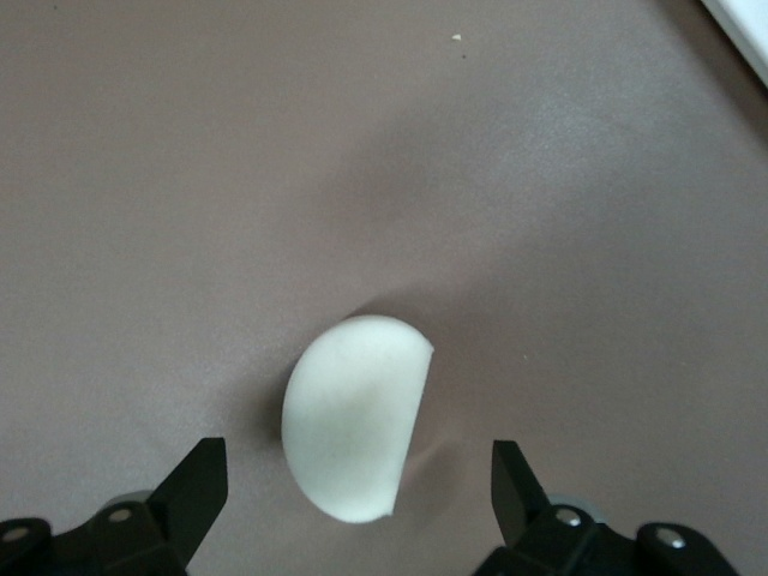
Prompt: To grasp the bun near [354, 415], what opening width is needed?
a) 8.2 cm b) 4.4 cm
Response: b

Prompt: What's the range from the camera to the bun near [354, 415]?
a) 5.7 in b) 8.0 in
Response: a

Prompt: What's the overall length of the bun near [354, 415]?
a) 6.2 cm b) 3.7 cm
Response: a

